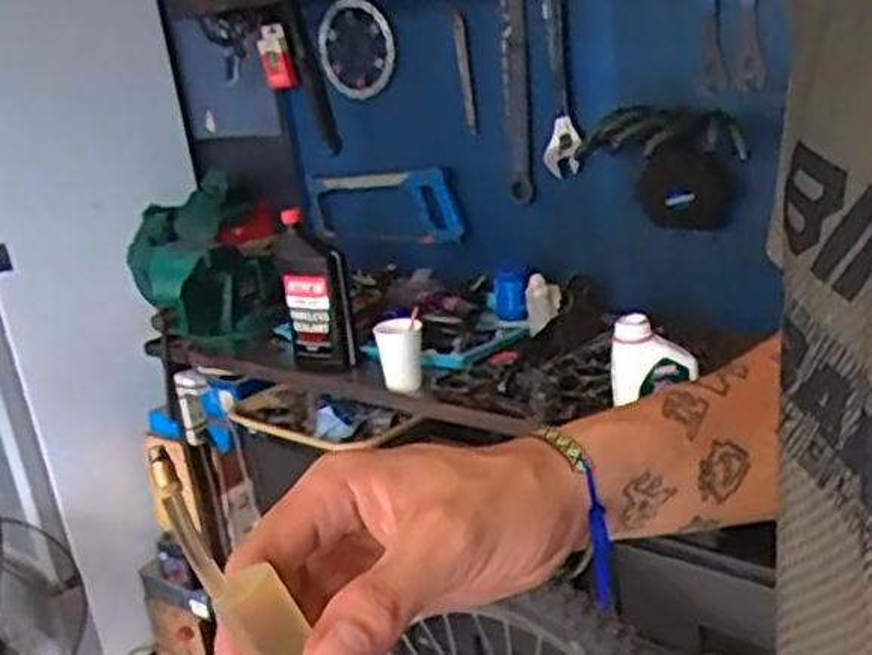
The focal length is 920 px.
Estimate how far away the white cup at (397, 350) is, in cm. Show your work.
Endpoints: (397, 317), (397, 392)
Actual size ≈ 11.2 cm
Size in pixels = 392 - 317 = 75 px
Depth = focal length · actual size / size in pixels = 920 · 11.2 / 75 = 137.4 cm
